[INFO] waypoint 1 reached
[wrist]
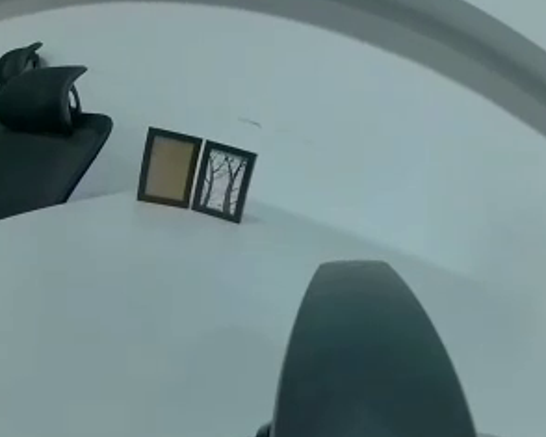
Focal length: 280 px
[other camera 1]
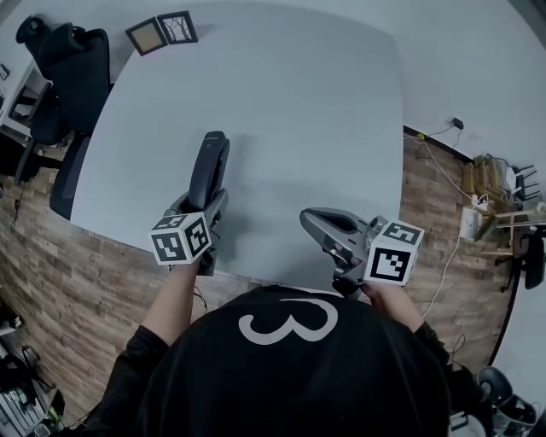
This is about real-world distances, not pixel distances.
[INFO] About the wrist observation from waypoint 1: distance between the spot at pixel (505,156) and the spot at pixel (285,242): 76cm.
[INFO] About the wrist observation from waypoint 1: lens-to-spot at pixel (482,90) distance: 73cm.
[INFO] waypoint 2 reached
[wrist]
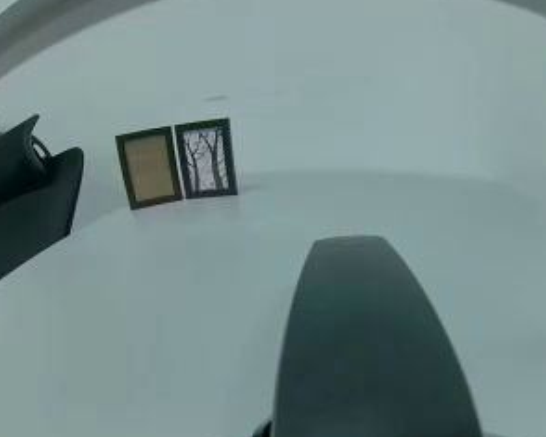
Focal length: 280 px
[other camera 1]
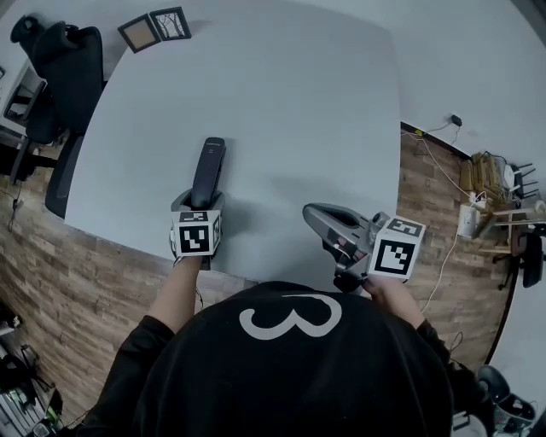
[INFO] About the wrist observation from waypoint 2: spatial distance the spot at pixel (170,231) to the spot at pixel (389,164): 64cm.
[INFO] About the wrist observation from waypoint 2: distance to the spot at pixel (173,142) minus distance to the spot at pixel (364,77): -15cm.
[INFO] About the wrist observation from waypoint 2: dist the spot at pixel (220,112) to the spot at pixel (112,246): 59cm.
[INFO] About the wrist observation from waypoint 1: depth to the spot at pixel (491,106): 72cm.
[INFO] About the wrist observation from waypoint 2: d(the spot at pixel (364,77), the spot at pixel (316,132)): 21cm.
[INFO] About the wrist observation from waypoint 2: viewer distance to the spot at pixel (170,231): 44cm.
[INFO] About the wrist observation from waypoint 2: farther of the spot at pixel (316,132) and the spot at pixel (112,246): The spot at pixel (316,132).
